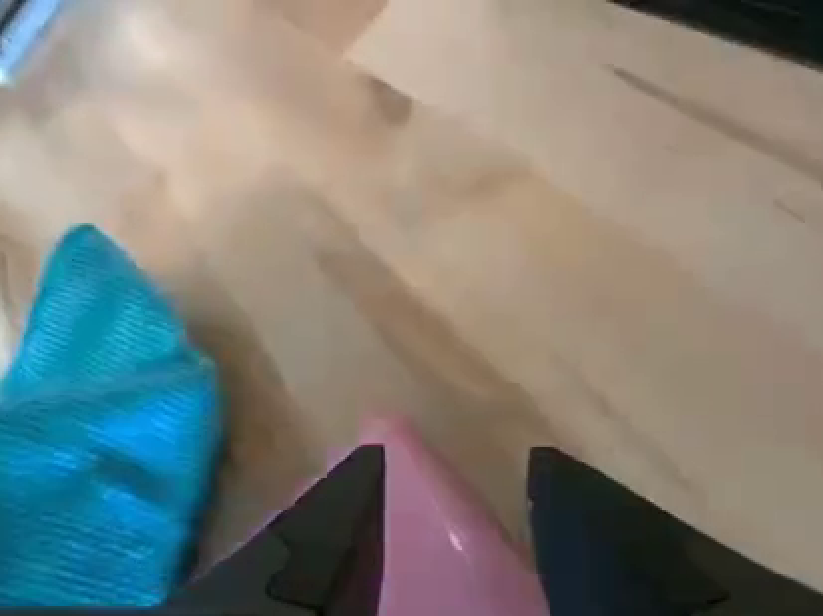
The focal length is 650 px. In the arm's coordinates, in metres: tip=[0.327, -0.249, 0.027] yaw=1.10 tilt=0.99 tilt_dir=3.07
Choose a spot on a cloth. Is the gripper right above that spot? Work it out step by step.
Cloth: pixel (100, 471)
Where the gripper would land: (543, 537)
Offset right in the image ≈ -0.118 m
Offset up in the image ≈ 0.029 m
Image right, in the arm's axes = (cos(yaw), sin(yaw)) = (cos(1.10), sin(1.10)) = (0.454, 0.891)
Image up, in the arm's axes = (-sin(yaw), cos(yaw)) = (-0.891, 0.454)
Move = offset right × image right + offset up × image up = -0.118 × (0.454, 0.891) + 0.029 × (-0.891, 0.454) = (-0.079, -0.092) m
Target = tip + move = (0.327, -0.249) + (-0.079, -0.092) = (0.248, -0.341) m
Distance to move = √((-0.079)² + (-0.092)²) = 0.121 m
Lined up (within 0.02 m)? 0.121 ≥ 0.02, so no
